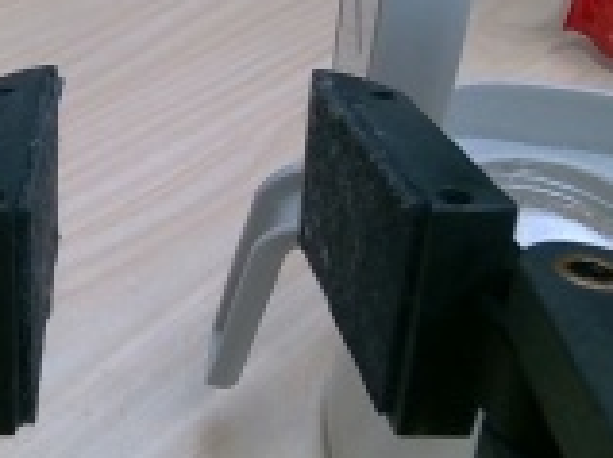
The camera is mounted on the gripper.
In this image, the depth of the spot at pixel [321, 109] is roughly 111 mm.
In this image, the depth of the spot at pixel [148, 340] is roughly 268 mm.
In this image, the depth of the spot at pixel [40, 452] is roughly 235 mm.
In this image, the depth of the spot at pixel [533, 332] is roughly 78 mm.
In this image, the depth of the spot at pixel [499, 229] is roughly 85 mm.
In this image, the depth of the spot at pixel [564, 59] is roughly 420 mm.
